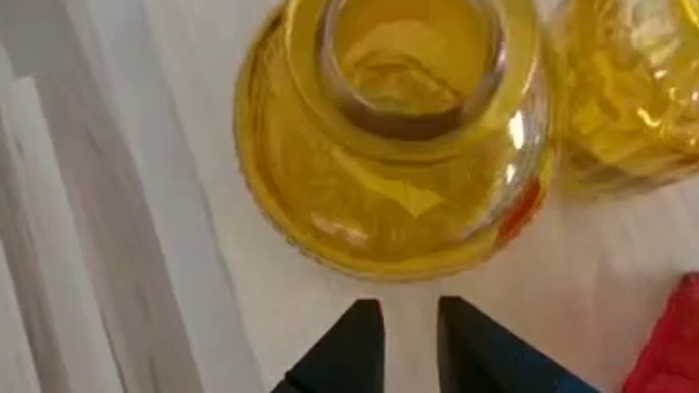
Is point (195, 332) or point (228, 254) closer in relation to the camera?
point (228, 254)

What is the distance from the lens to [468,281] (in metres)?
0.199

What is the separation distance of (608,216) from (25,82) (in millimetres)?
333

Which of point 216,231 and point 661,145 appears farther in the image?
point 216,231

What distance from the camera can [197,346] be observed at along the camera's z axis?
0.343 m

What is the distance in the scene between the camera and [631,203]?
0.660 feet

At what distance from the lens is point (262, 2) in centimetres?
21.7

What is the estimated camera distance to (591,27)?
143mm

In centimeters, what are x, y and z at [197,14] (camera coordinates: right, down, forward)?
(-5.3, -6.3, 21.7)

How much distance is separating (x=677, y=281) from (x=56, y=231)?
0.317 m

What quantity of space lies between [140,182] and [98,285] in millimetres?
63

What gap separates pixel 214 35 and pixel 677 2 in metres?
0.145

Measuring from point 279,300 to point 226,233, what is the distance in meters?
0.028

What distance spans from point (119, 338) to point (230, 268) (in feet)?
0.581

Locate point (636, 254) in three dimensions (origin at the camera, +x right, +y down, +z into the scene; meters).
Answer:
(0.093, 0.019, 0.198)

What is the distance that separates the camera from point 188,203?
0.356 m

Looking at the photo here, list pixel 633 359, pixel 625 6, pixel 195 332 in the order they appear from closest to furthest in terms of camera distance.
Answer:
pixel 625 6 < pixel 633 359 < pixel 195 332

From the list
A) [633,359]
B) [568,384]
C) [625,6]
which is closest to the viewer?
[568,384]

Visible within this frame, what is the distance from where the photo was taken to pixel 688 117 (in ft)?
0.436

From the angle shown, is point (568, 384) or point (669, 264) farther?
point (669, 264)

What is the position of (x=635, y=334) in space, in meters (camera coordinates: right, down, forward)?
(0.091, 0.044, 0.195)

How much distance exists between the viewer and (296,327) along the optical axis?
0.199m

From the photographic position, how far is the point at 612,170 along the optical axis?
6.48 inches
